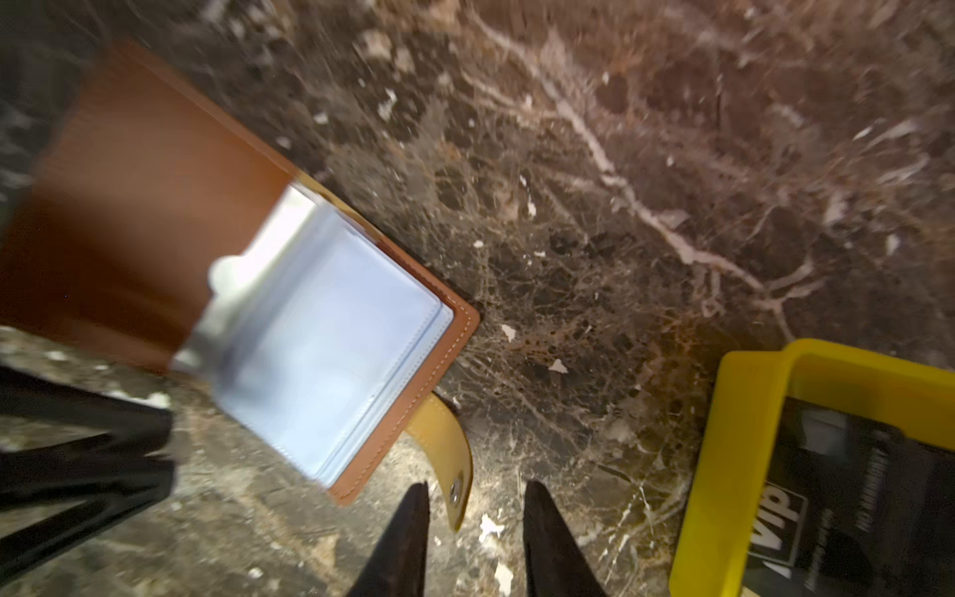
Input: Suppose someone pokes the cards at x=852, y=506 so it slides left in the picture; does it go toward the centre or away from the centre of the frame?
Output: toward the centre
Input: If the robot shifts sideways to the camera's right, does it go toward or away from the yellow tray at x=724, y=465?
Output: toward
